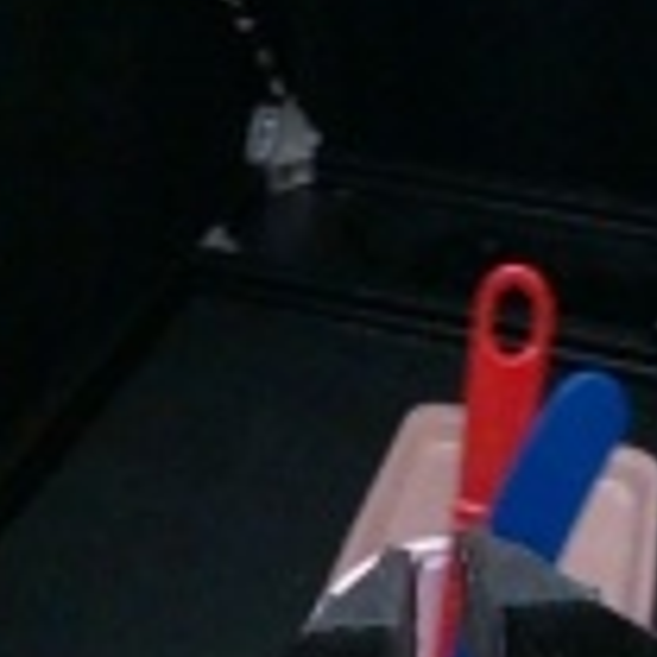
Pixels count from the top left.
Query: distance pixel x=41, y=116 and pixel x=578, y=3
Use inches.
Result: My estimate is 18.7 in.
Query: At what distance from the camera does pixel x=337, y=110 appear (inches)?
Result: Roughly 37.4 in.
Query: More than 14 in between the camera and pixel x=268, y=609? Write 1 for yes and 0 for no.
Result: 1
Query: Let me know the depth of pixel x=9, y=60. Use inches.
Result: It's 23.1 in away.
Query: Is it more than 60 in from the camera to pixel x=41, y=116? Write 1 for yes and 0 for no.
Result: 0
